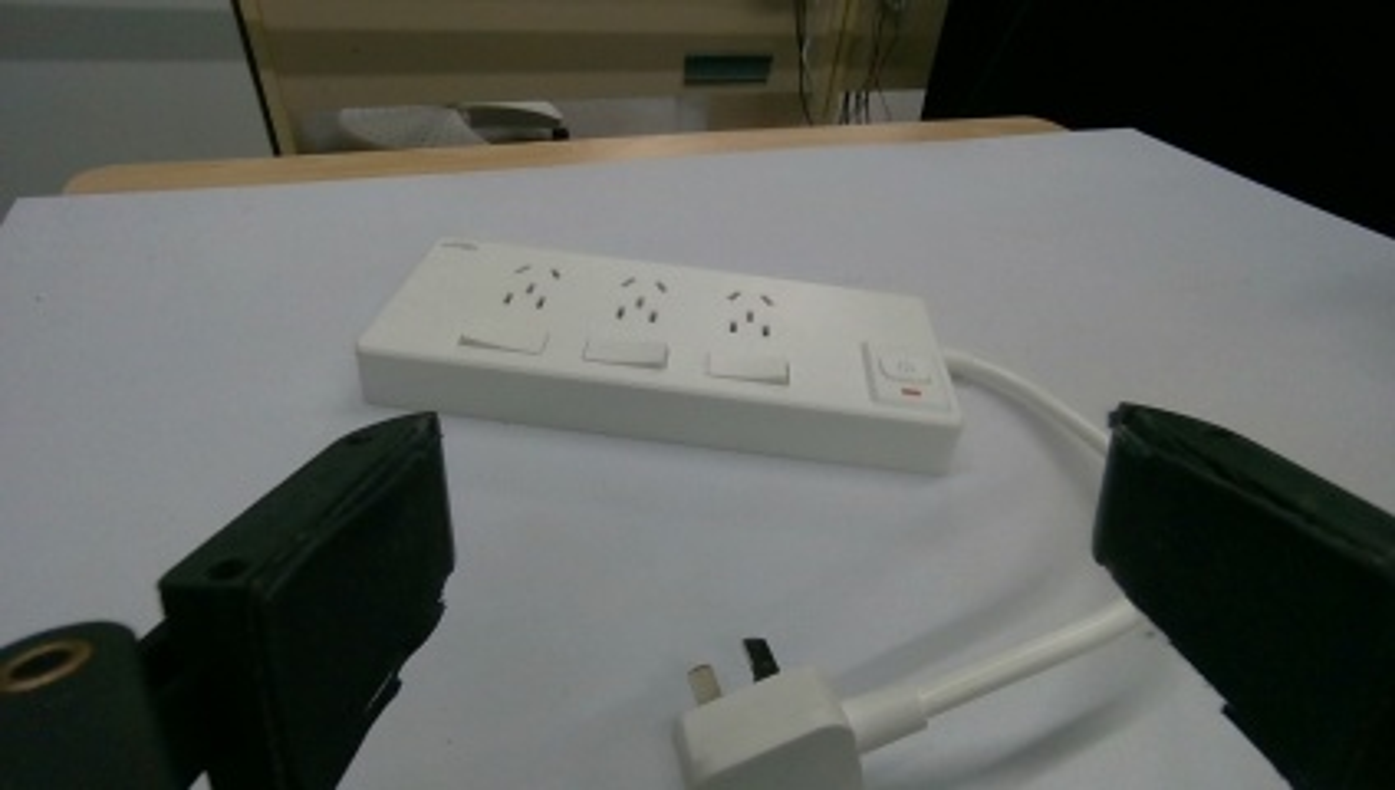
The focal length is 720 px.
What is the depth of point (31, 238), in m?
0.319
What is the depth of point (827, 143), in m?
0.599
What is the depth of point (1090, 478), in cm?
26.8
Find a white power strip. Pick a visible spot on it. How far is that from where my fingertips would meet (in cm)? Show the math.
Where the fingertips would meet: at (758, 442), depth ≈ 11.4 cm
White power strip: at (616, 347), depth ≈ 25.9 cm
Ahead = object depth − fingertip depth = 25.9 − 11.4 = 14.5 cm
Right of the fingertips ≈ -3.9 cm
Down from the fingertips ≈ -2.5 cm
Straight-line distance = √(ahead² + right² + down²) = √(14.5² + (-3.9)² + (-2.5)²) = 15.2 cm
